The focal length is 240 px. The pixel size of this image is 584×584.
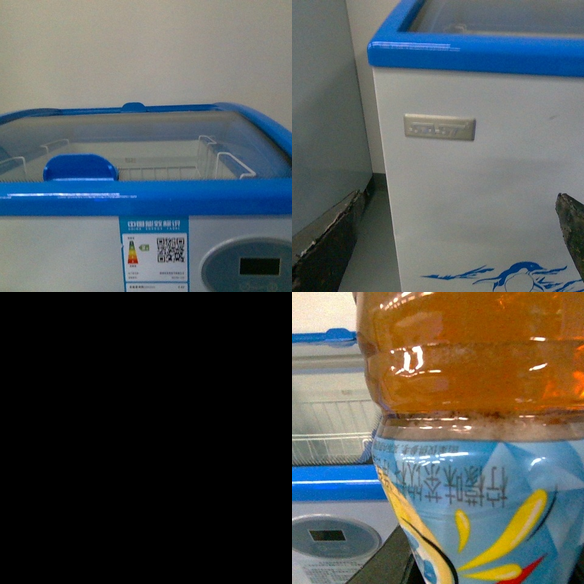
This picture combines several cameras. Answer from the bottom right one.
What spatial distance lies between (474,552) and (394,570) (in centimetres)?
2.0

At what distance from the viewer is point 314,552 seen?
322 millimetres

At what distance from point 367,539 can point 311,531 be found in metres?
0.066

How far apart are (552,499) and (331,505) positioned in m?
0.269

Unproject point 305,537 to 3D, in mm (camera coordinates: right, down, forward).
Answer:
(-162, 122, 307)

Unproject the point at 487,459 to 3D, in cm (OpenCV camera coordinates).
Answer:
(1.1, 0.5, 5.3)

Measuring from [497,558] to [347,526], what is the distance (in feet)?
0.900

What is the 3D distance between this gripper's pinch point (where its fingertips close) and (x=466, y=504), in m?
0.046

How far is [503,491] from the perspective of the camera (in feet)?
0.174

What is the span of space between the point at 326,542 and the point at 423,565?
0.295 meters

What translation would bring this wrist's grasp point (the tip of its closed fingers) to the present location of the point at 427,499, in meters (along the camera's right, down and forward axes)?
(-0.019, -0.009, -0.041)

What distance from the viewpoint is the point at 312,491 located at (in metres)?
0.264

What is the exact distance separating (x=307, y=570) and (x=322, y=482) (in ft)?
0.559

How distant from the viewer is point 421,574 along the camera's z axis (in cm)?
7.1

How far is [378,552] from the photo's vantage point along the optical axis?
66 millimetres

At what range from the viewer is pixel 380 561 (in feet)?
0.206

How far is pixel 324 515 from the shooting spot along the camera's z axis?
28.3 cm

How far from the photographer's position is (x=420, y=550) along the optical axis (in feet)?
0.208

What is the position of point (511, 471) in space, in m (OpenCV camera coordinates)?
(0.017, 0.007, 0.053)

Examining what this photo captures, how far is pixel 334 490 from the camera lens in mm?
262
